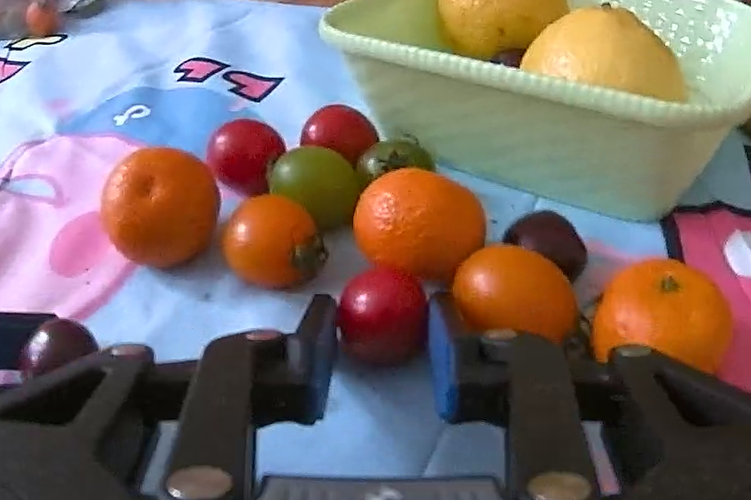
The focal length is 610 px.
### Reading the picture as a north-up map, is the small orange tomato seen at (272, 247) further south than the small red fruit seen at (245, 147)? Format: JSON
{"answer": "yes"}

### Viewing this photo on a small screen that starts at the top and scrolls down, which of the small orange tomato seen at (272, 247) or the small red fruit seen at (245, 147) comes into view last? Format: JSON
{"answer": "the small orange tomato"}

